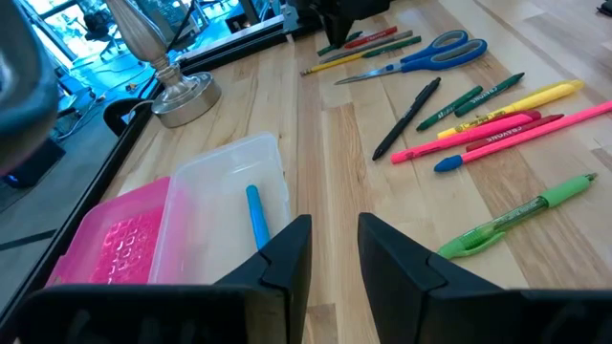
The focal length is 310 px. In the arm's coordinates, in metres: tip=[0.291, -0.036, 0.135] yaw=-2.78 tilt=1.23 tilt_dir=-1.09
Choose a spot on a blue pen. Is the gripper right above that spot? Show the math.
Blue pen: at (255, 215)
Going straight down, the gripper lands: below the image
Gap right in the image: about -0.105 m
Gap up in the image: about 0.137 m
Image right, in the arm's axes = (cos(yaw), sin(yaw)) = (cos(-2.78), sin(-2.78)) = (-0.935, -0.354)
Image up, in the arm's axes = (-sin(yaw), cos(yaw)) = (0.354, -0.935)
Move = gap right * image right + gap up * image up = -0.105 * (-0.935, -0.354) + 0.137 * (0.354, -0.935) = (0.147, -0.091) m
Target = tip + move = (0.291, -0.036) + (0.147, -0.091) = (0.438, -0.127) m
Length of the move = sqrt(0.147^2 + (-0.091)^2) = 0.173 m
Lined up (within 0.02 m)? 0.173 >= 0.02, so no
